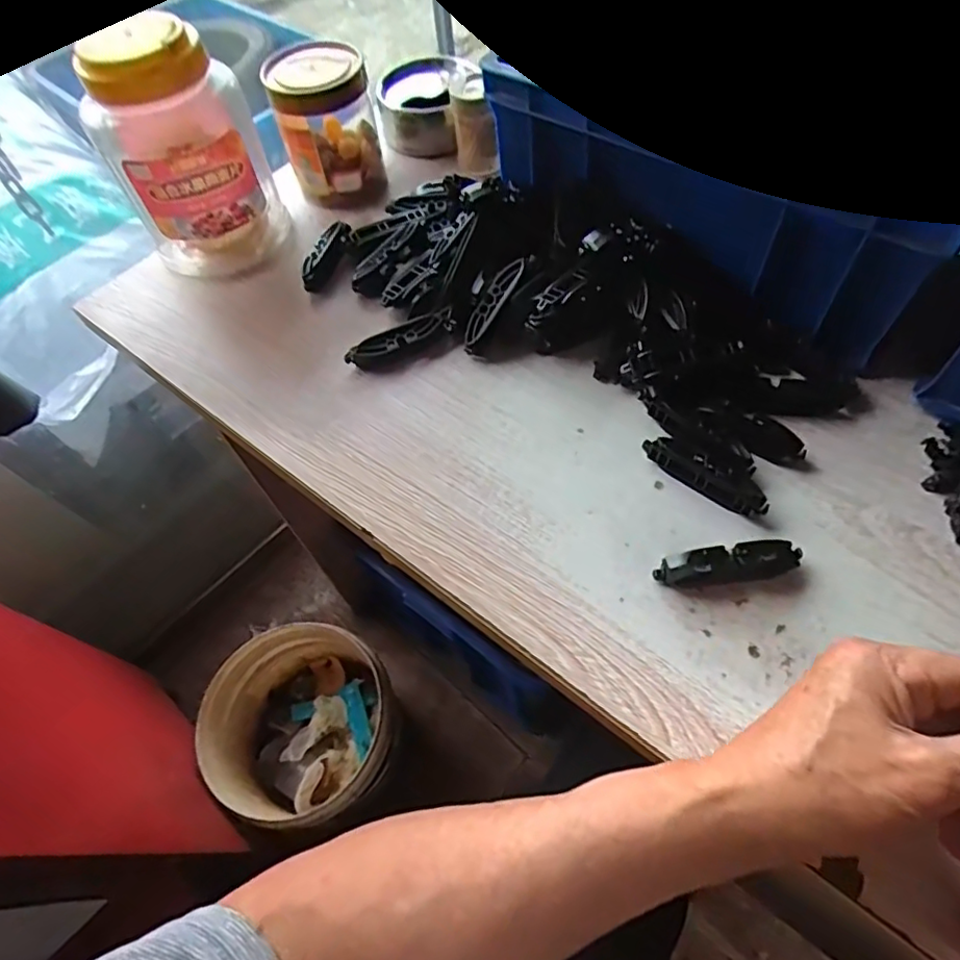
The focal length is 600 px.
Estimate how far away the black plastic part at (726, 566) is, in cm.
34.8
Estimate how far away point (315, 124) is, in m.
0.507
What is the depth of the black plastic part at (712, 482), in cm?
37.8
